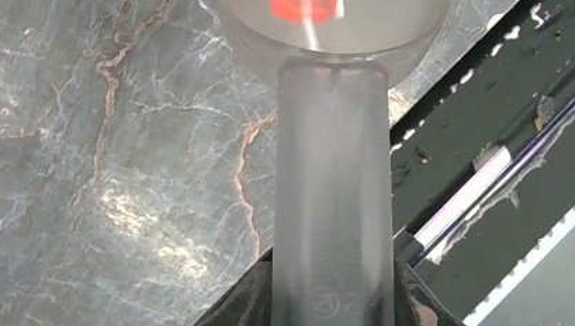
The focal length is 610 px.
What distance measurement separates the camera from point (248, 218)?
288mm

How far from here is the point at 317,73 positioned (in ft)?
0.437

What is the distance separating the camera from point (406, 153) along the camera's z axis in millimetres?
305

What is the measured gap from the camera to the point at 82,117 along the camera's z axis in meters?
0.254

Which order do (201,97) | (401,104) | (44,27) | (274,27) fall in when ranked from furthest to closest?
1. (401,104)
2. (201,97)
3. (44,27)
4. (274,27)

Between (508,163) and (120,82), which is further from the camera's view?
(508,163)

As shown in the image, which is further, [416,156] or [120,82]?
[416,156]

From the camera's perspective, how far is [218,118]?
27.1 cm

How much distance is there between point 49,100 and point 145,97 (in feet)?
0.119

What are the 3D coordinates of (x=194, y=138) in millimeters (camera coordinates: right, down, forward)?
(-40, -10, 270)

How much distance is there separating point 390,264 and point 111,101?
0.552ft

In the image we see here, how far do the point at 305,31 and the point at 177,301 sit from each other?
0.190 m

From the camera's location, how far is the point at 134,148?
264 millimetres

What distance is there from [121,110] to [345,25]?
0.486ft

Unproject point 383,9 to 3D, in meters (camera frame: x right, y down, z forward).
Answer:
(0.022, -0.034, 0.136)

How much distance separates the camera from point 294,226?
12.3 centimetres

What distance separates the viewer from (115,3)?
246mm
